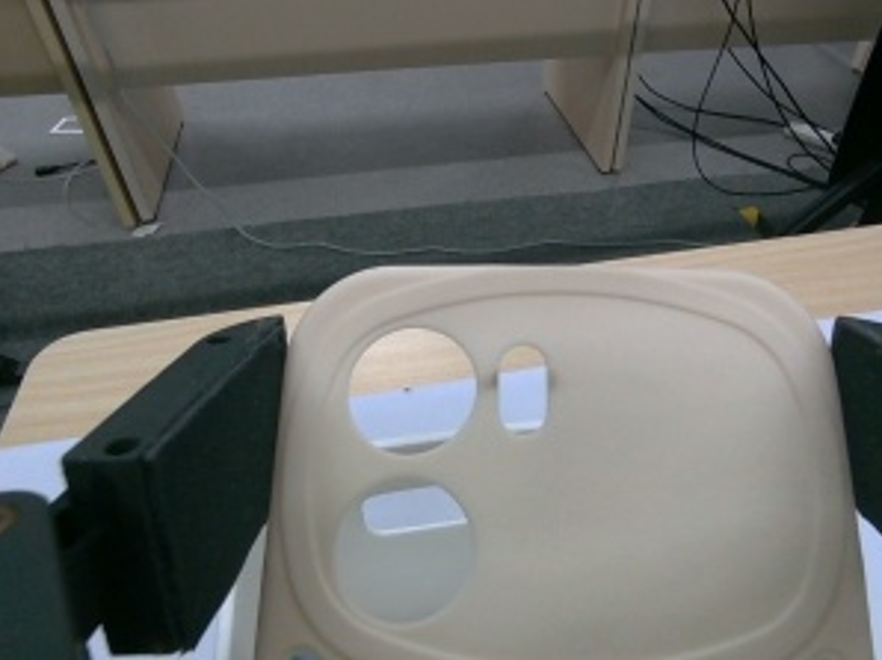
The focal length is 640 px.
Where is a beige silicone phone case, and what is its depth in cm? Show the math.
Pixel: (652, 534)
Edge pixels: (279, 463), (845, 463)
Apparent span = 845 - 279 = 566 px
Real span ≈ 7.8 cm
Distance from the camera = focal length · real span / apparent span = 640 · 7.8 / 566 = 8.8 cm
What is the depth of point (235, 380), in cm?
7.8
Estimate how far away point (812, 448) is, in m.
0.089
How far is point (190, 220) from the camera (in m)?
1.582
